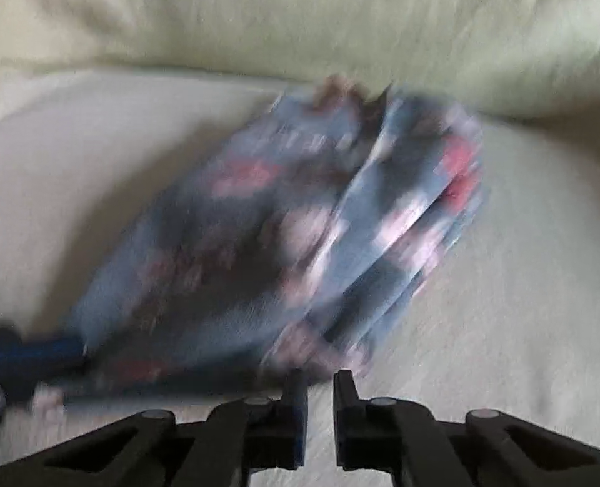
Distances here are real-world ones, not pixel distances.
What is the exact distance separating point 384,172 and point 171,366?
0.436 feet

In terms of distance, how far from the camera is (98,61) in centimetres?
68.8

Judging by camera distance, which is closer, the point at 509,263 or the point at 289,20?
the point at 509,263

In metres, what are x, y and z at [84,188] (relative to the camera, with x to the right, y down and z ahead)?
(-0.146, -0.038, 0.290)

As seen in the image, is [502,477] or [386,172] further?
[386,172]

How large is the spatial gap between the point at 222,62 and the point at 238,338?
55.8 cm

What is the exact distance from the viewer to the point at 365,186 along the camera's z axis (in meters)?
0.205

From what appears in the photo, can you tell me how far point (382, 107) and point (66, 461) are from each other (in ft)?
0.911

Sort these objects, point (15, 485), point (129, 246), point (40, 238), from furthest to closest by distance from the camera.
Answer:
point (40, 238) → point (129, 246) → point (15, 485)

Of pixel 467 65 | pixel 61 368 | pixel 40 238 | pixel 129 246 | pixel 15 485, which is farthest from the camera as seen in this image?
pixel 467 65

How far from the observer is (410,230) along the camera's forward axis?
0.685ft

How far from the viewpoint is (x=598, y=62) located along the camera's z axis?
48.0 centimetres

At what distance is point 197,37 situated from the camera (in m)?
0.617

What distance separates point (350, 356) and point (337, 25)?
0.505 meters

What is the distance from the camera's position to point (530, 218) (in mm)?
308

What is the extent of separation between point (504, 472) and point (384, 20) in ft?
1.882

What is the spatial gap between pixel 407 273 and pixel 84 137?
0.319m

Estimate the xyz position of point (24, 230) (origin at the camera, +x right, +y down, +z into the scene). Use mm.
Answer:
(-164, -9, 242)

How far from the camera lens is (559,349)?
194 millimetres

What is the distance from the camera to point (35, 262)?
21.7cm

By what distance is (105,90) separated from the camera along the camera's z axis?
1.731 feet

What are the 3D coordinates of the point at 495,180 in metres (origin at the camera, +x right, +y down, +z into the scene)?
(0.162, -0.054, 0.361)

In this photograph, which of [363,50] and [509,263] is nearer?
[509,263]
